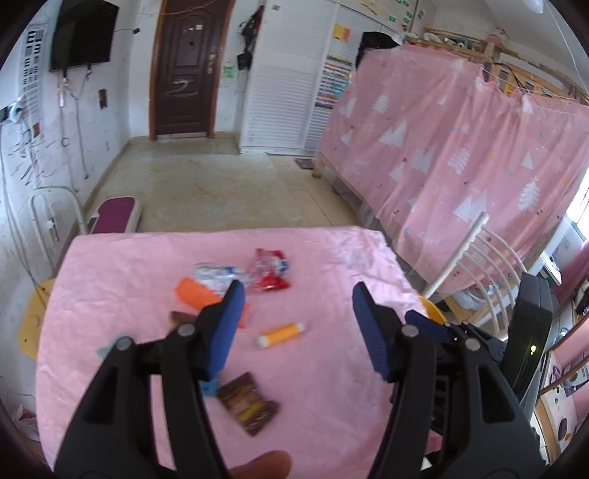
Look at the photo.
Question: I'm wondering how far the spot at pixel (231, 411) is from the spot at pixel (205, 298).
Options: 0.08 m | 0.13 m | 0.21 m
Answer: 0.13 m

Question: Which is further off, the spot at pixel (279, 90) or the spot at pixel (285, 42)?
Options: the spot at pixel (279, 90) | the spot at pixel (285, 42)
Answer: the spot at pixel (279, 90)

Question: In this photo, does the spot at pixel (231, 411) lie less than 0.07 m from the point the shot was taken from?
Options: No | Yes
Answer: No

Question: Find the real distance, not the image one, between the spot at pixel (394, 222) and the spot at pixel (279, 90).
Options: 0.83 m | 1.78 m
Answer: 1.78 m

